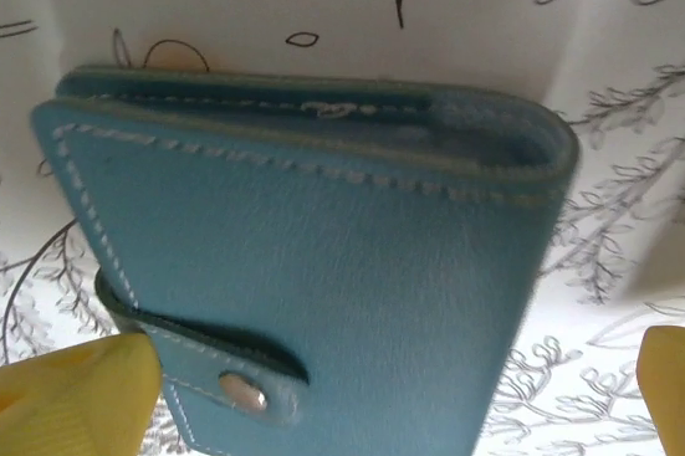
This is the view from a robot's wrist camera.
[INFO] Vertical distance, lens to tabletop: 66 mm.
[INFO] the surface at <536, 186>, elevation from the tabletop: 21 mm.
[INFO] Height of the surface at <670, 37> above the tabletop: 0 mm.
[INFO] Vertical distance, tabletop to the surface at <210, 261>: 19 mm.
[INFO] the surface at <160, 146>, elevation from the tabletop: 17 mm.
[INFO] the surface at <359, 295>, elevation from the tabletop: 22 mm.
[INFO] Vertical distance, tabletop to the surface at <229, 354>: 22 mm.
